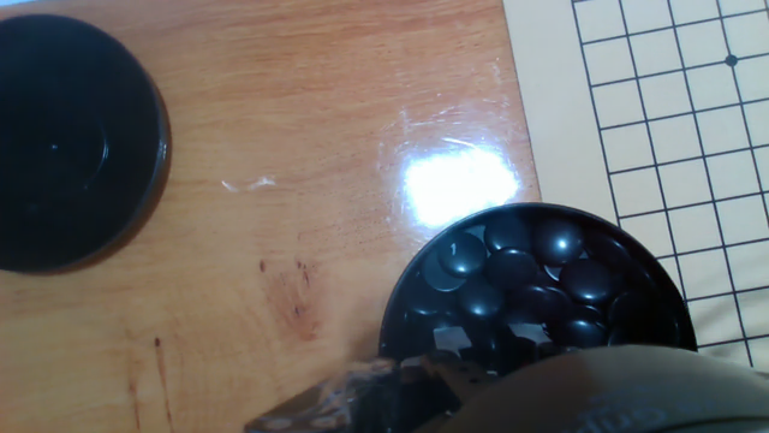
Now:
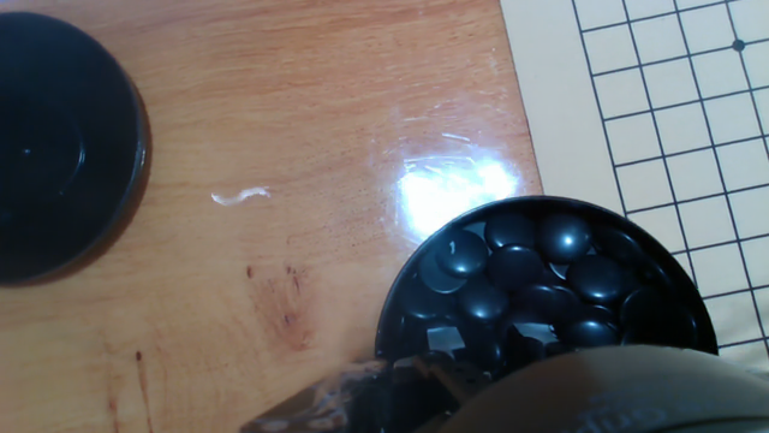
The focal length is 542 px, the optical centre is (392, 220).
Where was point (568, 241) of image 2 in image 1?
[562, 245]
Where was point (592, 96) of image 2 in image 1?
[590, 106]
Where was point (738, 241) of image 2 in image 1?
[724, 247]
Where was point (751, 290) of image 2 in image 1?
[734, 293]
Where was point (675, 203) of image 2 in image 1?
[666, 210]
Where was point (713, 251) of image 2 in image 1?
[699, 256]
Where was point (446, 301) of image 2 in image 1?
[446, 298]
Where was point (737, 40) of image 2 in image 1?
[730, 55]
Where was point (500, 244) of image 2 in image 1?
[498, 247]
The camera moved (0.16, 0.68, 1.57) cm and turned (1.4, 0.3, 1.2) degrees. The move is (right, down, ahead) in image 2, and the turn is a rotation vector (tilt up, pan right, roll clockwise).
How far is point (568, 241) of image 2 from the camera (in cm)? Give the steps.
Match in image 1: (562, 245)
Lens distortion: small
Corrected for the turn = (562, 245) rotated by (-1.4, -0.3, -1.2) degrees = (560, 255)
Shift in y = 255 - 241 = 14 px
Pixels from centre = 255 - 220 = 35 px
Depth = (focal length · move down - pixels from centre · move ahead) / shift = (542 · 0.68 - 35 · 1.57) / 14 = (368.56 - 54.95) / 14 = 313.61 / 14 = 22.4 cm
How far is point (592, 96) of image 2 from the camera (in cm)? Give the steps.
Match in image 1: (590, 106)
Lens distortion: small
Corrected for the turn = (590, 106) rotated by (-1.4, -0.3, -1.2) degrees = (584, 116)
Shift in y = 116 - 96 = 20 px
Pixels from centre = 116 - 220 = -104 px
Depth = (focal length · move down - pixels from centre · move ahead) / shift = (542 · 0.68 - (-104) · 1.57) / 20 = (368.56 - (-163.28)) / 20 = 531.84 / 20 = 26.6 cm
